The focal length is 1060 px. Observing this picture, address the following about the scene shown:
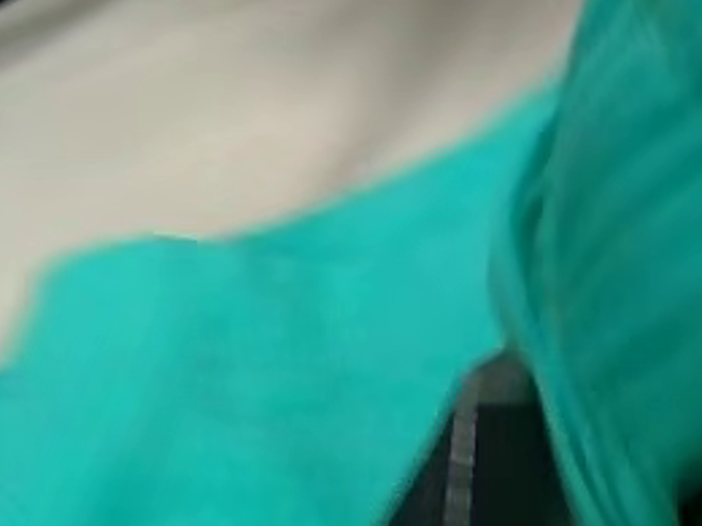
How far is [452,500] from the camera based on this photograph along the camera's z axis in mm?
62

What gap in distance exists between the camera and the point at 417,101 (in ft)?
0.827

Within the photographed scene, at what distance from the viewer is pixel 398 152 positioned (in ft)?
0.791

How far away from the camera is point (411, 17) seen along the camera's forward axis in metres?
0.274

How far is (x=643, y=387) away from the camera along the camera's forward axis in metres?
0.063

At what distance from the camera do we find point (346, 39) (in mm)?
277

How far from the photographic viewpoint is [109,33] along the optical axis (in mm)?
311

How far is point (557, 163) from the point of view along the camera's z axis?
0.070m

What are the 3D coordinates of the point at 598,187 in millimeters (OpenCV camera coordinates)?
(15, -5, 65)

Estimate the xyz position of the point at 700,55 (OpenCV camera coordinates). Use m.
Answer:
(0.020, -0.012, 0.059)

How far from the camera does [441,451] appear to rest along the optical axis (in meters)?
0.065

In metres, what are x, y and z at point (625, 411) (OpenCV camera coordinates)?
(0.017, 0.009, 0.064)
